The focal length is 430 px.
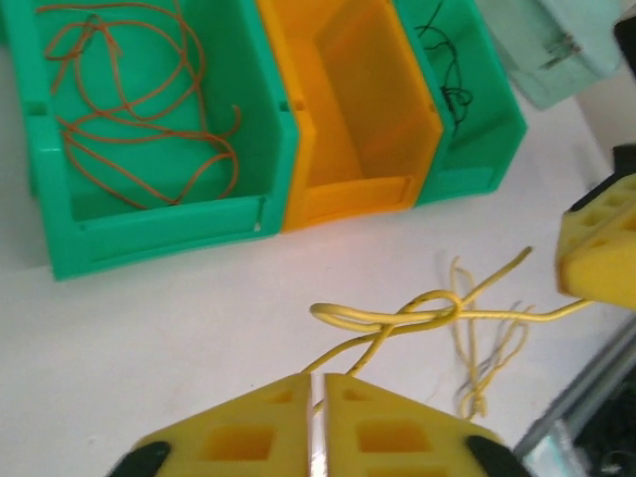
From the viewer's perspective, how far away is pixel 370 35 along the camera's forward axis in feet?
1.046

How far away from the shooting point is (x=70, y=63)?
0.794 feet

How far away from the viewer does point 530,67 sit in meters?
0.519

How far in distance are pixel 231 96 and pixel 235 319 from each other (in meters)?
0.134

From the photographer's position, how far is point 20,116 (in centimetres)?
22.4

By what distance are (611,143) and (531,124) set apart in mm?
240

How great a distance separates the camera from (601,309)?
0.509 m

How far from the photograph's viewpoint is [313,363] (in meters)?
0.271

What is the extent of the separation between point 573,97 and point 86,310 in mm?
716

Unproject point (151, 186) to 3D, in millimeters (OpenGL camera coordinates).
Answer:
(-98, 31, -249)

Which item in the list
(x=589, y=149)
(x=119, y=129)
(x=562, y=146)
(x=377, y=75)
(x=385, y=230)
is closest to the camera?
(x=119, y=129)

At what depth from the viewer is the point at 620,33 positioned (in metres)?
0.172

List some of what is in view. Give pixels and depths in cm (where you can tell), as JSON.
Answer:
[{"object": "worktop", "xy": [178, 334], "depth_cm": 23.7}, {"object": "yellow cable", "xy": [381, 322]}]

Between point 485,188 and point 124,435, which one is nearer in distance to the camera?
point 124,435

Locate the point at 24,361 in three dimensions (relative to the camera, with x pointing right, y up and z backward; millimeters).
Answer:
(-137, -57, -195)

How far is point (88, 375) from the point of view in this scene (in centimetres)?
20.8

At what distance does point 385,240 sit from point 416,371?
10.3 centimetres

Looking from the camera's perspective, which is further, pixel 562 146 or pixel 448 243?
pixel 562 146
